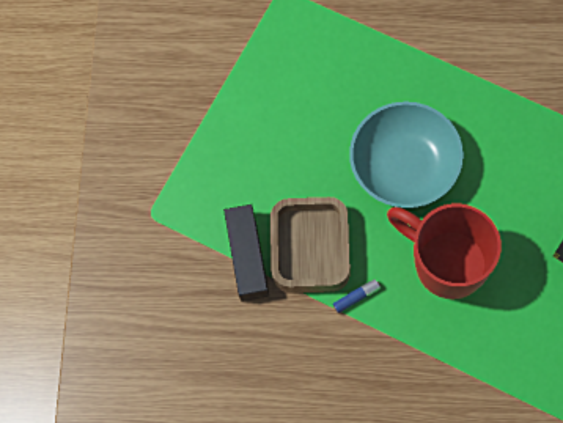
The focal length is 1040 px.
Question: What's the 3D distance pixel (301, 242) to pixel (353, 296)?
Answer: 69 millimeters

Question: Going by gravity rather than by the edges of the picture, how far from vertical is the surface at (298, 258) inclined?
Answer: 90 deg

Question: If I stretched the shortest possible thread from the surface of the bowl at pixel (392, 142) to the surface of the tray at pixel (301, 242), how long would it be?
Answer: 22 millimeters

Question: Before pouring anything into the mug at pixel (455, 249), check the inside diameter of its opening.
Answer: 67 millimeters

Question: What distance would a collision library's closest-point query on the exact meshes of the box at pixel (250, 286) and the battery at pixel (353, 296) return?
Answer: 56 millimeters

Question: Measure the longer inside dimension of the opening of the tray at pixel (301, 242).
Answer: 69 millimeters

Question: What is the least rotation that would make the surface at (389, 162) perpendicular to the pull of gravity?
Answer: 0 deg

